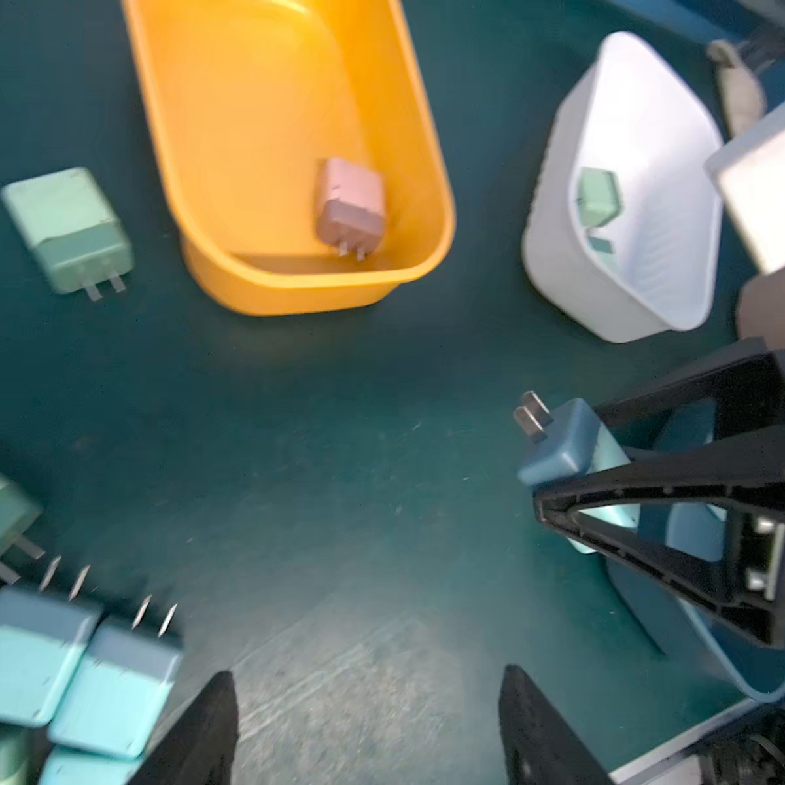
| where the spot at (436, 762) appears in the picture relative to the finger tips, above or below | below |
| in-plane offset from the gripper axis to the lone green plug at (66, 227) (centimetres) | 15.0 to the left and 6.8 up |
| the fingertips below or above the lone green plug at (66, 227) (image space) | below |
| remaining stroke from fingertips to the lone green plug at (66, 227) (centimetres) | 17.1 |
